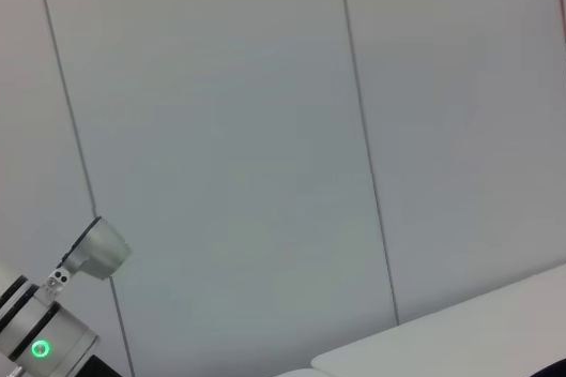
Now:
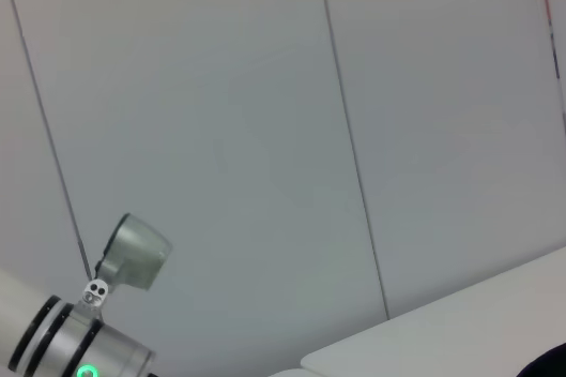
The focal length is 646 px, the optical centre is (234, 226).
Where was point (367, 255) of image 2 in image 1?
[379, 260]
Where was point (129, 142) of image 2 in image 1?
[153, 142]
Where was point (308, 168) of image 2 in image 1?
[325, 173]
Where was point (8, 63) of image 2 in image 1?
[40, 61]
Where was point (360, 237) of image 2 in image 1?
[372, 242]
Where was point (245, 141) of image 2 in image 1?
[264, 145]
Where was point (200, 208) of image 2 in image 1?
[218, 208]
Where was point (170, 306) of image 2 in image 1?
[186, 303]
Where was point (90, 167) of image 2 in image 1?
[114, 164]
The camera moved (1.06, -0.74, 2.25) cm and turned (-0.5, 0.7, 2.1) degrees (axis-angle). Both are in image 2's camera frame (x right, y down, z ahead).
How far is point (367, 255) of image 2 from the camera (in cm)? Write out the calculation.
In image 1: (379, 260)
Lens distortion: small
With the camera's turn undone = (379, 260) rotated by (0.5, -0.7, -2.1) degrees = (372, 249)
Disparity in y = 249 - 255 = -6 px, too small to triangulate
Depth by eye ≈ 92.0 cm
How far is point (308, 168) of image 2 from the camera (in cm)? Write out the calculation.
In image 1: (325, 173)
Lens distortion: small
With the camera's turn undone = (325, 173) rotated by (0.5, -0.7, -2.1) degrees = (315, 164)
Disparity in x = 315 - 308 = 7 px, too small to triangulate
Depth by eye ≈ 87.5 cm
